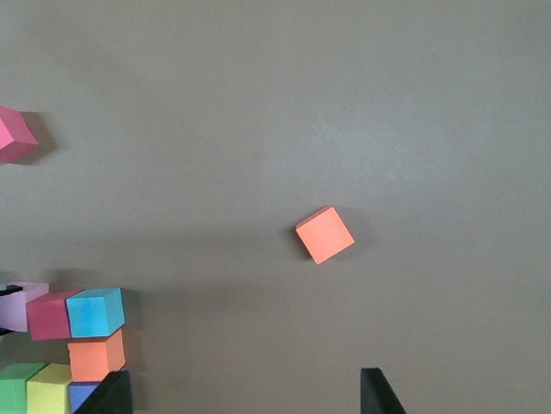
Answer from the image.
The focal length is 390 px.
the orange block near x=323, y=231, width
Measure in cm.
5.9 cm.

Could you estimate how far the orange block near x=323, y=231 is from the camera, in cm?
55.0 cm.

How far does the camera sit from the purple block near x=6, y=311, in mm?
569 mm.

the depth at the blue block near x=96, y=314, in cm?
57.9 cm.

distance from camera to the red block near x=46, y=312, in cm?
57.7 cm.

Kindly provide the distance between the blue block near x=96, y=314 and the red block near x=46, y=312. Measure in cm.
7.3 cm.

